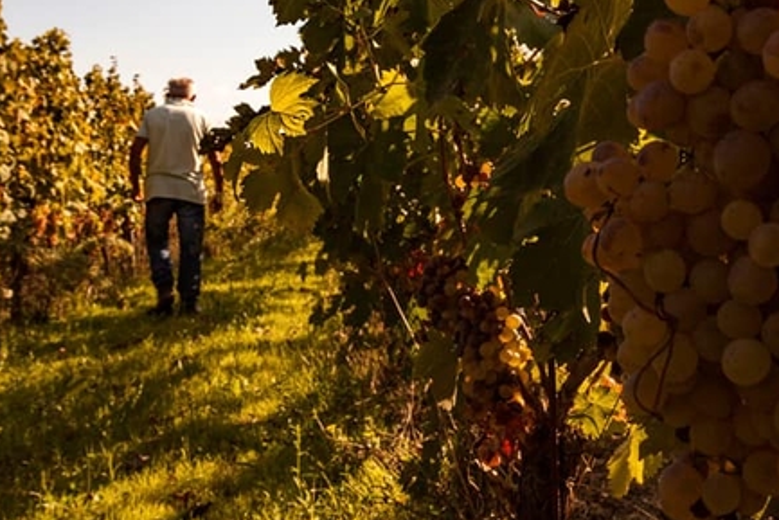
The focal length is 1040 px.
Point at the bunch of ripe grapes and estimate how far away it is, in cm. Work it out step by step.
Location: (483, 355)
Opposite edges: (447, 258), (517, 450)
Apparent size = √((517 - 447)² + (450 - 258)²) = 204 px
Real size ≈ 18.4 cm
Depth = focal length × real size / apparent size = 1040 × 18.4 / 204 = 93.8 cm
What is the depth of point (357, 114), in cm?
86.0
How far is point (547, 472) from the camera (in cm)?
95.0
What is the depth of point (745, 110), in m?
0.281
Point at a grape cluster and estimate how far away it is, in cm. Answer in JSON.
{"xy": [769, 225], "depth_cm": 27.7}
